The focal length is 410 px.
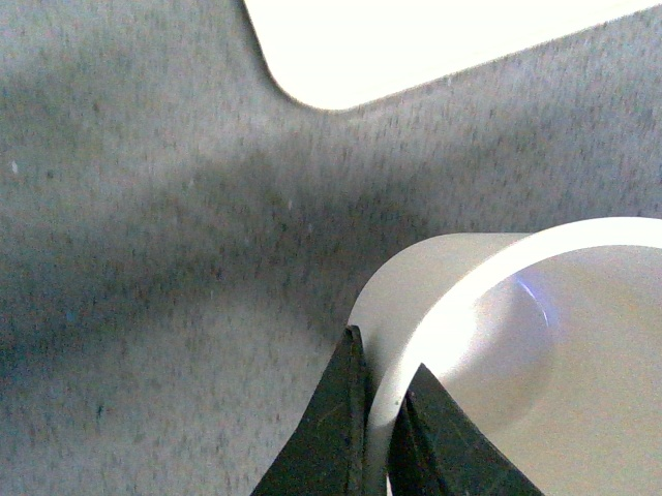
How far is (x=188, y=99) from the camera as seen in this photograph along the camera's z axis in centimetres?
21.3

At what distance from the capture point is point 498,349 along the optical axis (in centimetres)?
16.4

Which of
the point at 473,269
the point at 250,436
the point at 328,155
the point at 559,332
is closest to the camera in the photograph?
the point at 473,269

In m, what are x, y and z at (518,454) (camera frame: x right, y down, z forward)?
(0.066, 0.070, 0.144)

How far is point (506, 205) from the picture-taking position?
20.7cm

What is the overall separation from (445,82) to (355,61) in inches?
1.93

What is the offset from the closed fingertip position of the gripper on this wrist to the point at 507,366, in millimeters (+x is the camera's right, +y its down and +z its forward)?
(61, 23, 60)

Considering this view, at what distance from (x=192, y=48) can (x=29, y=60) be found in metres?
0.086

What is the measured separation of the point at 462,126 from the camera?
0.215m

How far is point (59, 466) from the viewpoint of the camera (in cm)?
18.3

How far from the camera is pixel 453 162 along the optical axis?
211mm

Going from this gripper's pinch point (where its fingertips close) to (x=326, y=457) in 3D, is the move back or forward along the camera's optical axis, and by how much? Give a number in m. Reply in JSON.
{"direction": "back", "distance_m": 0.040}

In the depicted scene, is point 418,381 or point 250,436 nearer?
point 418,381

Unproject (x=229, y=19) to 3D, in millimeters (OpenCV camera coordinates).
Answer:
(-55, -128, 222)

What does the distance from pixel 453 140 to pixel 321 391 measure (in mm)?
173

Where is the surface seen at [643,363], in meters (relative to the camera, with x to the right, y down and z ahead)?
(0.094, 0.033, 0.122)

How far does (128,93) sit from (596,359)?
9.48 inches

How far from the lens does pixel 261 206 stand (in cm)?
20.5

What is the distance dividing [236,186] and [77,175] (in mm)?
80

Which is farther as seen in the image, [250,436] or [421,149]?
[421,149]

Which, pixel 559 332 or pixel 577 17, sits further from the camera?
pixel 577 17

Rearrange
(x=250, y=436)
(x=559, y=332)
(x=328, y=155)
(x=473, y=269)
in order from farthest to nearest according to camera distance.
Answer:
(x=328, y=155) > (x=250, y=436) > (x=559, y=332) > (x=473, y=269)

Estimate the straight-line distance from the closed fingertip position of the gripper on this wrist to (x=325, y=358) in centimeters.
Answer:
9.7

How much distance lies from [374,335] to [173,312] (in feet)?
0.434

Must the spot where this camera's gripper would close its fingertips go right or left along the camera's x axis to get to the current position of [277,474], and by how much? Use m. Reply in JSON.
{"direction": "left", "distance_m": 0.016}

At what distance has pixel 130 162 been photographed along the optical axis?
20.7 centimetres

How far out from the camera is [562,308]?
0.150 metres
